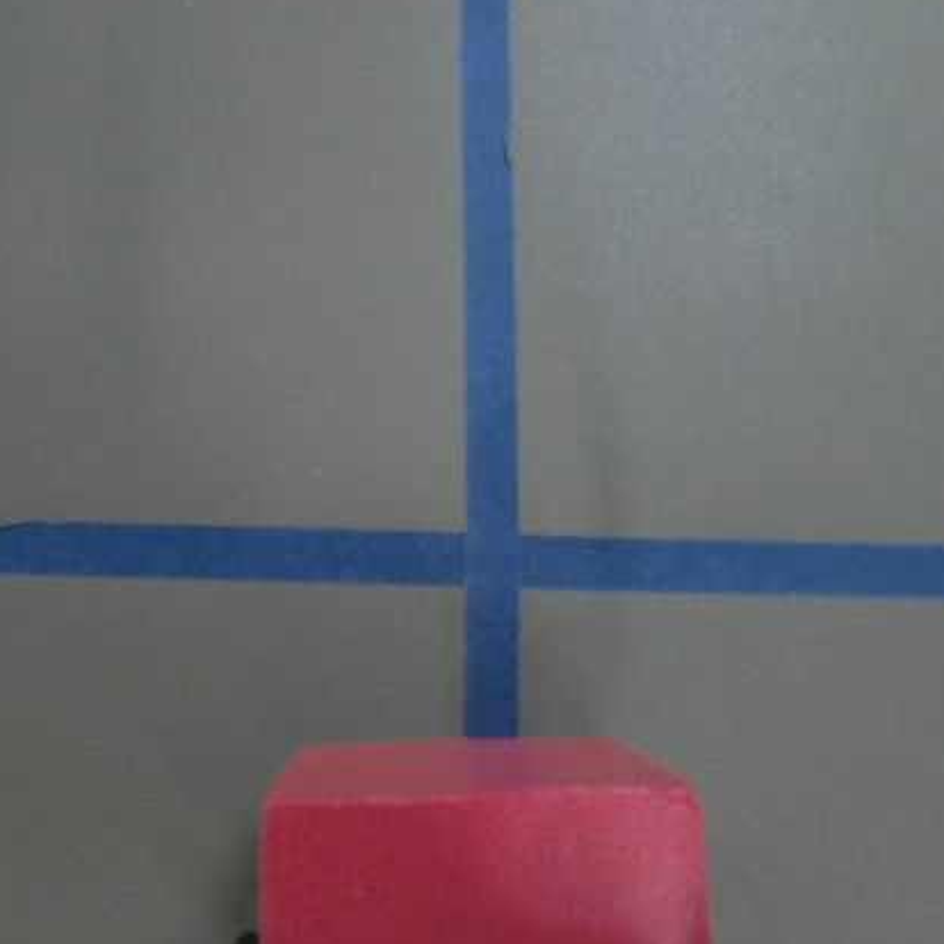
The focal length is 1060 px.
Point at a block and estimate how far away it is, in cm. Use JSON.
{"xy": [436, 847], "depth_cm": 12.7}
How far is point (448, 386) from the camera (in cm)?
20.5
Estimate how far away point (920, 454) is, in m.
0.203
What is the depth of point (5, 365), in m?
0.205
